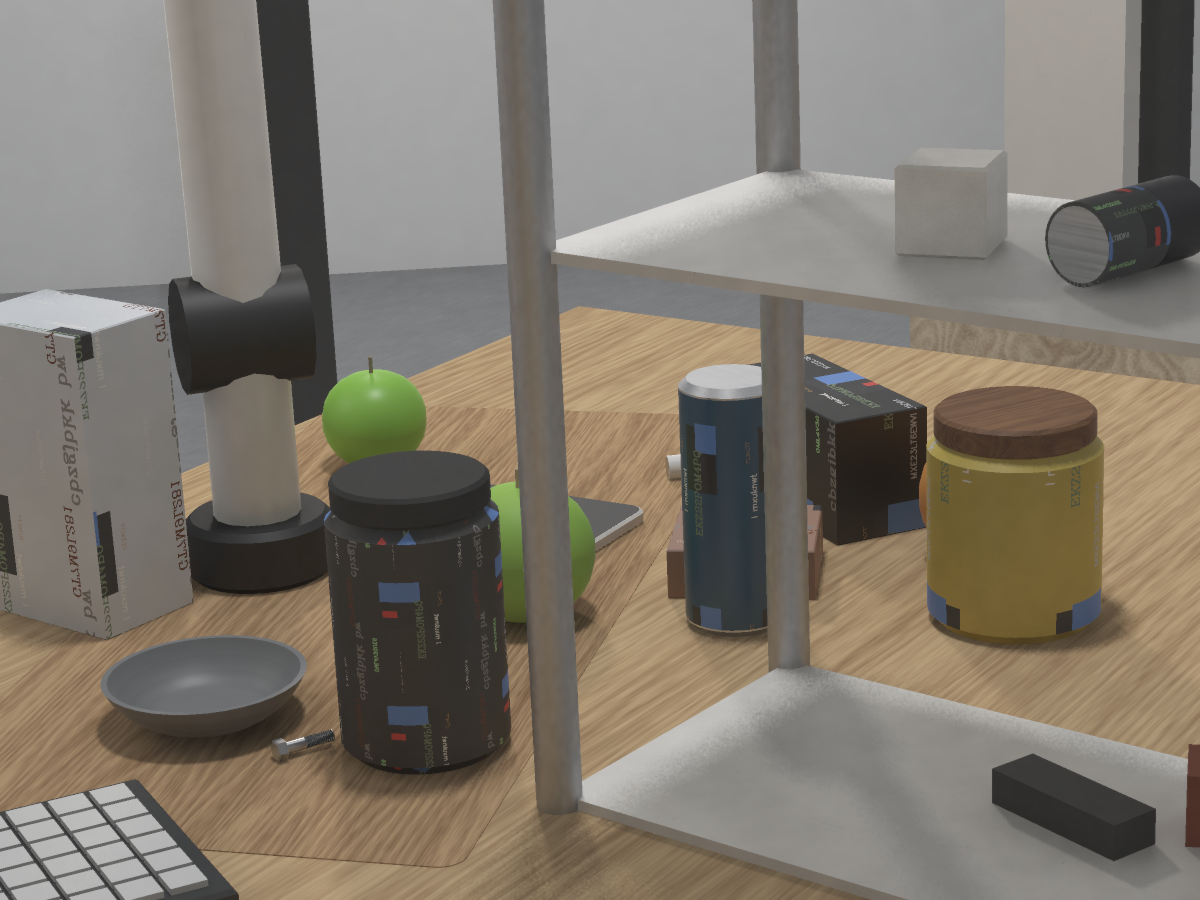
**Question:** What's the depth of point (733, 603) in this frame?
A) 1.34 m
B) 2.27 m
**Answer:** A)

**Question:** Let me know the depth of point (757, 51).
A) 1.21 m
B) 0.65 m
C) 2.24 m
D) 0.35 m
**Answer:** A)

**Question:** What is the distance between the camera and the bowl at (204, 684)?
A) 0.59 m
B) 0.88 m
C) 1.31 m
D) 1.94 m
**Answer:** C)

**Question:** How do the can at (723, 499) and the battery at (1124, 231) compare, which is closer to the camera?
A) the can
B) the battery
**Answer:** B)

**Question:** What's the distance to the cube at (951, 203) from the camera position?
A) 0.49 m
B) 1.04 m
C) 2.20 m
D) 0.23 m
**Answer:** B)

